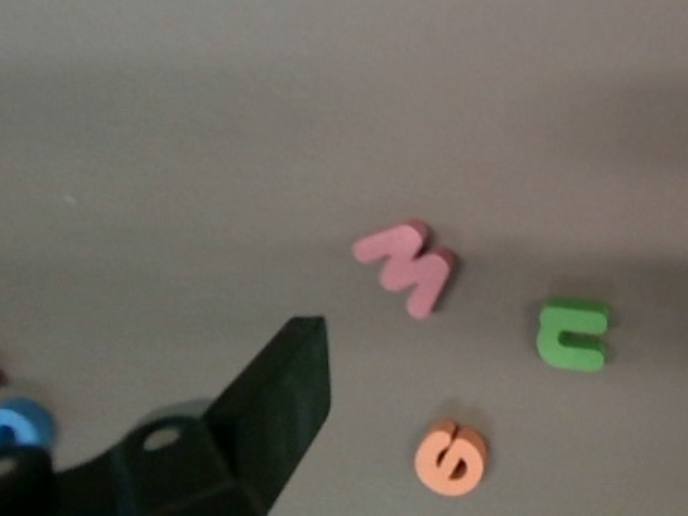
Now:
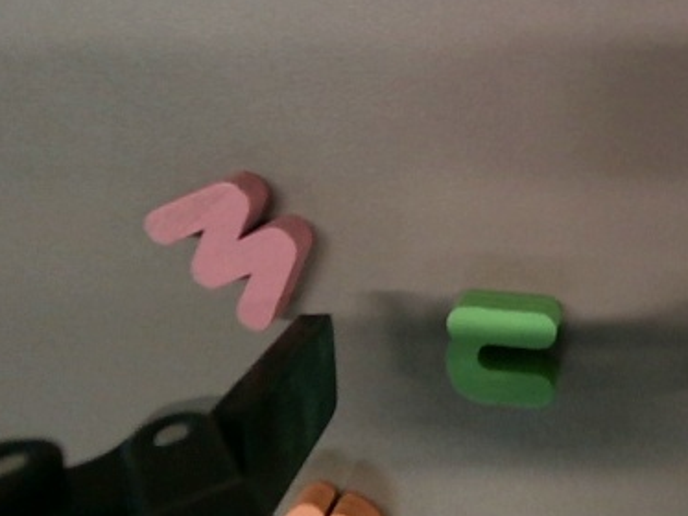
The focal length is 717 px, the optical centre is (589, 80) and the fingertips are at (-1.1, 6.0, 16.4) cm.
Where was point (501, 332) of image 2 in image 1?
[572, 322]
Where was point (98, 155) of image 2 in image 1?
[322, 205]
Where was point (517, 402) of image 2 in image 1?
[581, 367]
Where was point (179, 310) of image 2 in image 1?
[372, 306]
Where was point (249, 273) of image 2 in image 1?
[417, 282]
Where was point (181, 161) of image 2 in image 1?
[377, 211]
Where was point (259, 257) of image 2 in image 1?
[423, 272]
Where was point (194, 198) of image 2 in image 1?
[385, 234]
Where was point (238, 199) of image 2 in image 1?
[412, 235]
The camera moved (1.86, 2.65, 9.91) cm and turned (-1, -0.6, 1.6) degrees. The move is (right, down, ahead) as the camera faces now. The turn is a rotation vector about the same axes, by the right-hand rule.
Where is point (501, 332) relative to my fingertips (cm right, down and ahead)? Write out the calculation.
Match in image 1: (572, 322)
Lens distortion: small
Without the rotation = (572, 322) rotated by (1, 0.6, -1.6) degrees = (586, 308)
Shift in x = 586 − 501 = 85 px
Pixels from centre = 586 − 589 = -3 px
Depth = (focal length × move right − pixels from centre × move ahead) ÷ shift = (717 × 1.86 − (-3) × 9.91) ÷ 85 = (1333.62 − (-29.73)) ÷ 85 = 1363.35 ÷ 85 = 16.0 cm
Right of the camera = (x − centre x) × depth ÷ focal length = (501 − 589) × 16.0 ÷ 717 = -2.0 cm
Down from the camera = (y − centre y) × depth ÷ focal length = (332 − 80) × 16.0 ÷ 717 = 5.6 cm
Offset = (right, down, depth) − fingertips = (-2.0, 5.6, 16.0) − (-1.1, 6.0, 16.4) = (-0.9, -0.4, -0.4) cm
Between the fingers? yes
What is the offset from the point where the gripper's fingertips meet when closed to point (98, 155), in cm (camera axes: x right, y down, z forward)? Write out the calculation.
Match in image 1: (322, 205)
Lens distortion: small
Without the rotation = (322, 205) rotated by (1, 0.6, -1.6) degrees = (335, 199)
Shift in x = 335 − 98 = 237 px
Pixels from centre = 335 − 589 = -254 px
Depth = (focal length × move right − pixels from centre × move ahead) ÷ shift = (717 × 1.86 − (-254) × 9.91) ÷ 237 = (1333.62 − (-2517.14)) ÷ 237 = 3850.76 ÷ 237 = 16.2 cm
Right of the camera = (x − centre x) × depth ÷ focal length = (98 − 589) × 16.2 ÷ 717 = -11.1 cm
Down from the camera = (y − centre y) × depth ÷ focal length = (155 − 80) × 16.2 ÷ 717 = 1.7 cm
Offset = (right, down, depth) − fingertips = (-11.1, 1.7, 16.2) − (-1.1, 6.0, 16.4) = (-10.0, -4.3, -0.2) cm
Between the fingers? no
